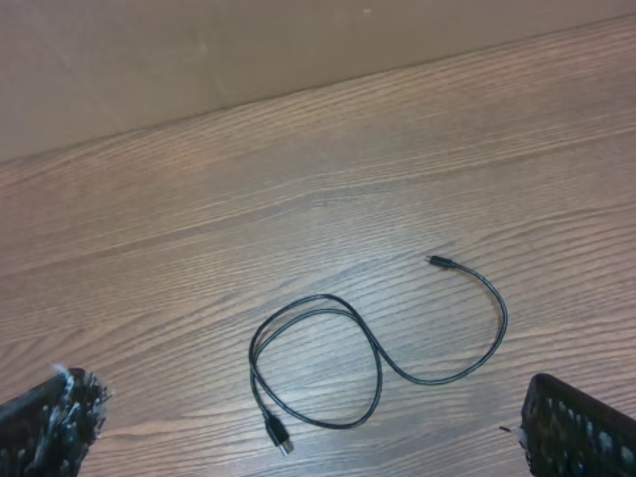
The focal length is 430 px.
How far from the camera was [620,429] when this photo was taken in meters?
0.068

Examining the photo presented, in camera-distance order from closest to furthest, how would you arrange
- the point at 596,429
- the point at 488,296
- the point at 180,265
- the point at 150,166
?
the point at 596,429
the point at 488,296
the point at 180,265
the point at 150,166

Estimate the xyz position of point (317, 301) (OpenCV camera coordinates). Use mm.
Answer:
(-1, 72, 497)

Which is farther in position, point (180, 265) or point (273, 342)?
point (180, 265)

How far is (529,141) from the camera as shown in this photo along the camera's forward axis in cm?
54.0

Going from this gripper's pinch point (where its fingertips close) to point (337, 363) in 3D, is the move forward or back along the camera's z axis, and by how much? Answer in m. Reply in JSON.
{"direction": "forward", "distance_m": 0.378}

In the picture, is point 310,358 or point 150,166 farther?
point 150,166

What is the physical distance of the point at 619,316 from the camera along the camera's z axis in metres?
0.466

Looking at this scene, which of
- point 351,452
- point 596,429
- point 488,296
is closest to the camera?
point 596,429

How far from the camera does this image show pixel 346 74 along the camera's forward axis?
22.80 inches

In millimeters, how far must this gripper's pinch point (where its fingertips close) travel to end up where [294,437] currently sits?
399

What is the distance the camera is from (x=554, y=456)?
8.4cm

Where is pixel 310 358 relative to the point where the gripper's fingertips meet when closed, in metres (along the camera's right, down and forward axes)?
(-0.007, 0.098, 0.382)

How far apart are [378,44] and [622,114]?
32.3 centimetres

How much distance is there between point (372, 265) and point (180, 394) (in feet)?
0.852

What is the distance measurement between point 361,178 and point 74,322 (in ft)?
1.273

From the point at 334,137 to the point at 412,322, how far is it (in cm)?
25.5

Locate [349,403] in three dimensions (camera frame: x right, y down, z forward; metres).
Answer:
(0.033, 0.176, 0.459)

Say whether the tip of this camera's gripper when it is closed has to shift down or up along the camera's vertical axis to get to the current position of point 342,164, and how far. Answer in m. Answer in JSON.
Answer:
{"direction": "up", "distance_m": 0.128}

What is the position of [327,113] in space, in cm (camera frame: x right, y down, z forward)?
(1.4, -16.8, 57.5)

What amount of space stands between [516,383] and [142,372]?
40.9 cm

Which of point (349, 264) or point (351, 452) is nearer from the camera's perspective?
point (351, 452)

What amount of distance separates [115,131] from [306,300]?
35.2 cm

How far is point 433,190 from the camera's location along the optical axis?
52.9cm

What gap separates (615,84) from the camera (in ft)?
1.825

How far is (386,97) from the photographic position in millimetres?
575

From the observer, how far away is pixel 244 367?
479 millimetres
